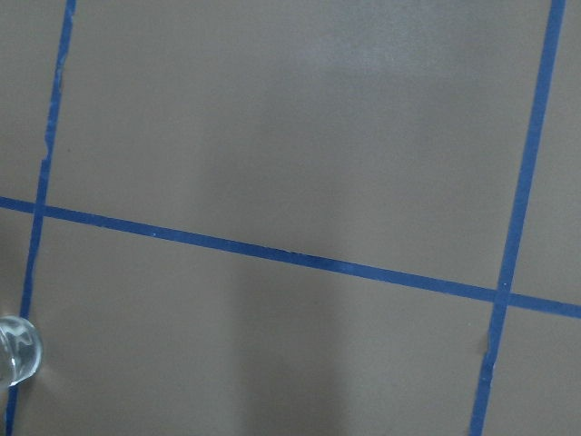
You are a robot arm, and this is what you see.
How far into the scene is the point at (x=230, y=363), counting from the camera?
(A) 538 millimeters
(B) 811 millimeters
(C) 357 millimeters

(C) 357 millimeters

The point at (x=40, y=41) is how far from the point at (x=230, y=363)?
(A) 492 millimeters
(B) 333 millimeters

(B) 333 millimeters

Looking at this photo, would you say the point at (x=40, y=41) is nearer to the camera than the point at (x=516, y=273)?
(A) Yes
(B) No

(B) No

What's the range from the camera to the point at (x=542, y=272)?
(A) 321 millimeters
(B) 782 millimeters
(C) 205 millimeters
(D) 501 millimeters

(A) 321 millimeters

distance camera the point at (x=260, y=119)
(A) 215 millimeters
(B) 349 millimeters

(B) 349 millimeters

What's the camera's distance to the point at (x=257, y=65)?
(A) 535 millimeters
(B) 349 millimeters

(B) 349 millimeters

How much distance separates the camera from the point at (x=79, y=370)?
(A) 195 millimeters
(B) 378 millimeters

(B) 378 millimeters

